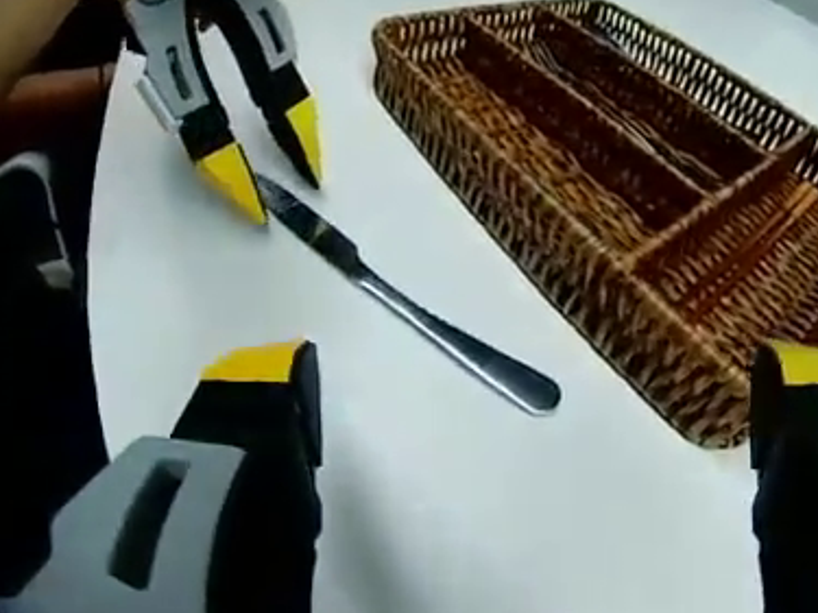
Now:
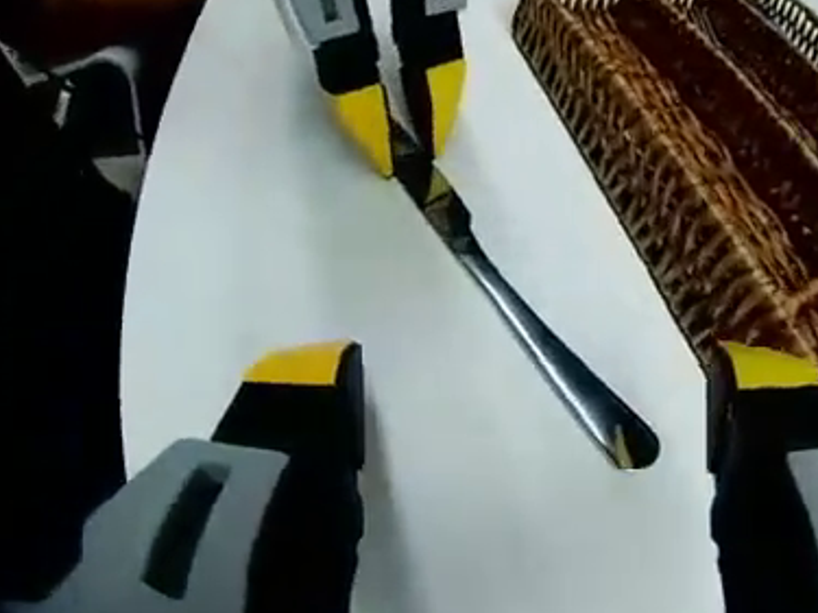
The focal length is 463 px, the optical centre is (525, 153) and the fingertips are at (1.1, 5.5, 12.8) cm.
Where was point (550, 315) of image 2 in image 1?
[441, 309]
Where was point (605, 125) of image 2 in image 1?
[457, 153]
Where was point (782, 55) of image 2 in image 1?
[616, 65]
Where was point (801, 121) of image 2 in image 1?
[641, 117]
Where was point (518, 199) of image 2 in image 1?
[397, 226]
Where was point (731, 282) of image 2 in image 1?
[576, 252]
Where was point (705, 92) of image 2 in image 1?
[547, 110]
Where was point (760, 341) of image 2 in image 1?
[610, 295]
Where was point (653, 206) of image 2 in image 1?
[507, 208]
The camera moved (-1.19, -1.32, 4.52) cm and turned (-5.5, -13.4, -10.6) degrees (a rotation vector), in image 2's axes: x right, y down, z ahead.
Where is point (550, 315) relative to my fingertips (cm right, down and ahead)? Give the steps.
Same point in image 1: (441, 309)
Lens distortion: small
Without the rotation = (441, 309) rotated by (5.5, 13.4, 10.6) degrees = (528, 251)
Parallax in y = 251 - 315 = -64 px
Pixels from centre = 251 - 153 = 98 px
Depth = (focal length * move down - pixels from centre * move ahead) / parallax = (463 * (-1.32) - 98 * 4.52) / (-64) = (-611.16 - 442.96) / (-64) = -1054.12 / (-64) = 16.5 cm
Right of the camera: about 0.9 cm
Down from the camera: about 6.0 cm
Offset = (right, down, depth) - fingertips = (0.9, 6.0, 16.5) - (1.1, 5.5, 12.8) = (-0.2, 0.5, 3.7) cm
Is that point where the fingertips would close? no
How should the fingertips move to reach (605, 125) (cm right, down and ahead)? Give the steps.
Same point in image 1: (457, 153)
Lens distortion: small
Without the rotation = (457, 153) rotated by (5.5, 13.4, 10.6) degrees = (571, 106)
Parallax in x = 571 - 605 = -34 px
Pixels from centre = 571 - 525 = 46 px
Depth = (focal length * move right - pixels from centre * move ahead) / parallax = (463 * (-1.19) - 46 * 4.52) / (-34) = (-550.97 - 207.92) / (-34) = -758.89 / (-34) = 22.3 cm
Right of the camera = (x - centre x) * depth / focal length = (605 - 525) * 22.3 / 463 = 3.9 cm
Down from the camera = (y - centre y) * depth / focal length = (125 - 153) * 22.3 / 463 = -1.3 cm
Offset = (right, down, depth) - fingertips = (3.9, -1.3, 22.3) - (1.1, 5.5, 12.8) = (2.8, -6.8, 9.5) cm
Is that point where the fingertips would close? no
